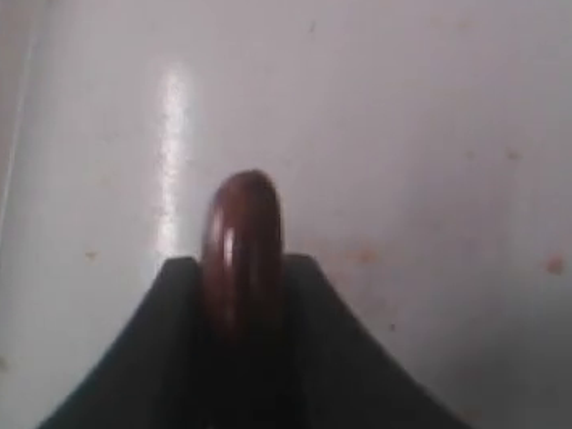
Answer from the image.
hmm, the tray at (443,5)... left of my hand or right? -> From what I can see, right.
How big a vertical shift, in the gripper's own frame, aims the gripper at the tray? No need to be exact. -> That's 46 mm up, gripper frame.
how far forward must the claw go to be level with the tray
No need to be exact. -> Estimated 33 mm.
